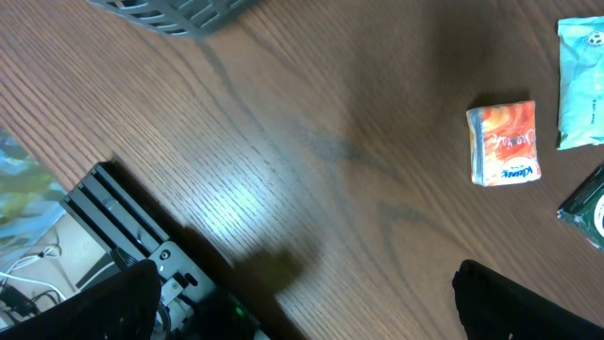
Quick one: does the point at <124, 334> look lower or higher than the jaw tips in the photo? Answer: lower
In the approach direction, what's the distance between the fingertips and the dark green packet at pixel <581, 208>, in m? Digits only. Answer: 0.172
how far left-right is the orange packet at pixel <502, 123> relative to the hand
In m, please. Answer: 0.176 right
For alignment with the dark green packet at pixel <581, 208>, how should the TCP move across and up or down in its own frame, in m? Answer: 0.263 right / 0.086 down
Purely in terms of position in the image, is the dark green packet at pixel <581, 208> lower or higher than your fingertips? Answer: higher
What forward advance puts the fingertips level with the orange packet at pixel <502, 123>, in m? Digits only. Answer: 0.190
